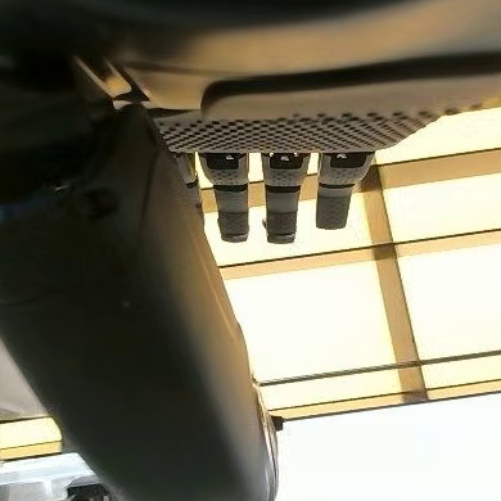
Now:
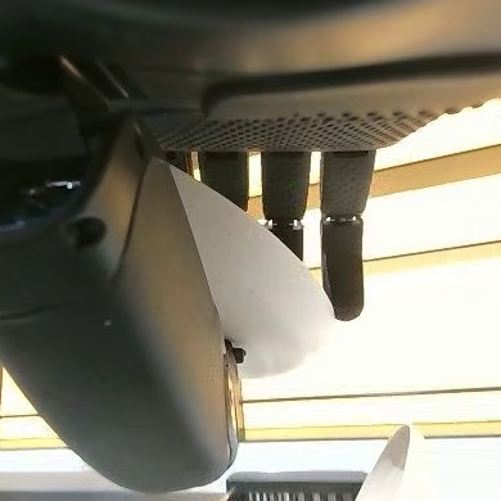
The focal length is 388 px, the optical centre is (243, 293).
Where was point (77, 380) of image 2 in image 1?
on the gripper
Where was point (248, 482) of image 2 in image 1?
[86, 486]
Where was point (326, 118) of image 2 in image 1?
on the gripper
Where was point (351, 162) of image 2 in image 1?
on the gripper
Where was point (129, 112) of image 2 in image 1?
on the gripper
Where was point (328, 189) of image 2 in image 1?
on the gripper
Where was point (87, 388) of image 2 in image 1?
on the gripper
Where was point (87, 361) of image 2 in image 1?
on the gripper
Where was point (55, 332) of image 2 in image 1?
on the gripper
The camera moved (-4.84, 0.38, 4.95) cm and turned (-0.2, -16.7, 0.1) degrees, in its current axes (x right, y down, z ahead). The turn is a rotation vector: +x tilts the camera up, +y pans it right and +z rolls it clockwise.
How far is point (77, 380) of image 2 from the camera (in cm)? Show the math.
Same point in image 1: it moves with the camera, so can't triangulate
Depth by eye ≈ 7.9 cm
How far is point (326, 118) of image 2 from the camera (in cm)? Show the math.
Same point in image 1: it moves with the camera, so can't triangulate
Depth by eye ≈ 7.0 cm
